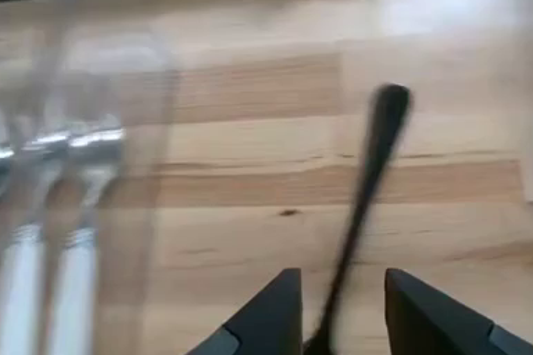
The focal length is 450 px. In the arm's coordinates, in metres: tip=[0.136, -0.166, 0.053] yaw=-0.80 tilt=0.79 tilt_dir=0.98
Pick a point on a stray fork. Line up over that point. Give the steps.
Stray fork: at (356, 222)
Going straight down, the gripper lands at: (370, 324)
Error right in the picture ≈ -0.003 m
Error up in the picture ≈ 0.041 m
Picture right, in the arm's axes = (cos(yaw), sin(yaw)) = (cos(-0.80), sin(-0.80)) = (0.697, -0.717)
Picture up, in the arm's axes = (-sin(yaw), cos(yaw)) = (0.717, 0.697)
Move = error right × picture right + error up × picture up = -0.003 × (0.697, -0.717) + 0.041 × (0.717, 0.697) = (0.027, 0.031) m
Target = tip + move = (0.136, -0.166) + (0.027, 0.031) = (0.163, -0.135) m
Distance to move = √(0.027² + 0.031²) = 0.041 m
Already lined up (within 0.02 m)? 0.041 ≥ 0.02, so no
